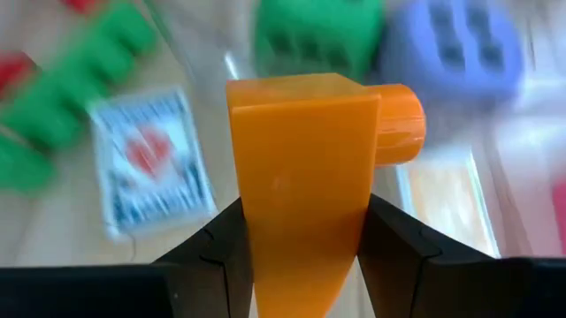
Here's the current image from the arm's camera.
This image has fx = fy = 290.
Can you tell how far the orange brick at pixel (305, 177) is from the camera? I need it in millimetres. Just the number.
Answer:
80
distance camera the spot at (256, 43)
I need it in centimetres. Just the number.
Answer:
20.2
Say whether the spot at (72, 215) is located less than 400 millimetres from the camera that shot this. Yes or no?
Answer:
yes
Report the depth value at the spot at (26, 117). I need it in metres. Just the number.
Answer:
0.186
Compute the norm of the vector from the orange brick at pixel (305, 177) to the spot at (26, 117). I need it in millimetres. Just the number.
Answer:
206
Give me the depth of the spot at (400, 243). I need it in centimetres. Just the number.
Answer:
6.6
